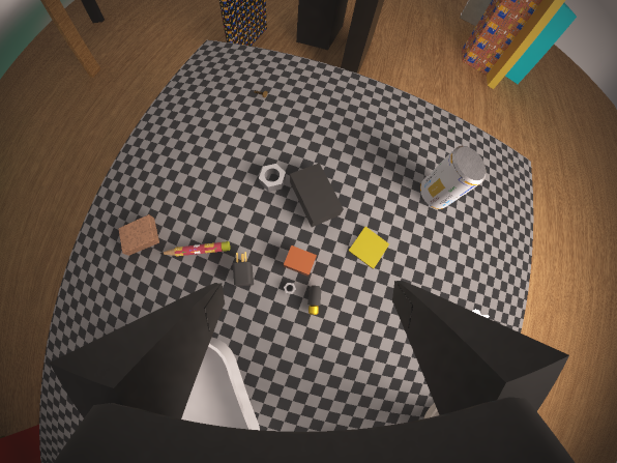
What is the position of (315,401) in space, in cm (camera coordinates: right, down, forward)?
(1.0, 26.2, 35.6)

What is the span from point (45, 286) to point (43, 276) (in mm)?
59

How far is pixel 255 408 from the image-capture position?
0.347 m

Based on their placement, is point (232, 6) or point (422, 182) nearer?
point (422, 182)

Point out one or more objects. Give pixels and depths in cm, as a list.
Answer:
- charger (242,271): 36.7 cm
- plug (314,299): 37.9 cm
- tile (369,248): 42.0 cm
- block (299,260): 38.5 cm
- marker (199,249): 38.9 cm
- can (452,177): 35.4 cm

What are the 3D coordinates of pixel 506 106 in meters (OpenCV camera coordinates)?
(1.493, -0.939, 1.473)

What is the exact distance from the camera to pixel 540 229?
48.29 inches

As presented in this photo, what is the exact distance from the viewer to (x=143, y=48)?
4.523 ft

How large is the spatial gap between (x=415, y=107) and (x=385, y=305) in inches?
16.52

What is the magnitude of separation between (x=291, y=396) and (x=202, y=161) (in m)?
0.420

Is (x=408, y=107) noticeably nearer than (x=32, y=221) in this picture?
Yes

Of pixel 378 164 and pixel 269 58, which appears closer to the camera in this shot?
pixel 378 164

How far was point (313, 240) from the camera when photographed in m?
0.421

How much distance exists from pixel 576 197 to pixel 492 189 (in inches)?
75.67

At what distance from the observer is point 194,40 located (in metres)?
1.401

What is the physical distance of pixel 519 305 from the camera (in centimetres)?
41.6

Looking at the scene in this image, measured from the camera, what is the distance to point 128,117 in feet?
3.980

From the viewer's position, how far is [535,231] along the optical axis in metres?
1.219
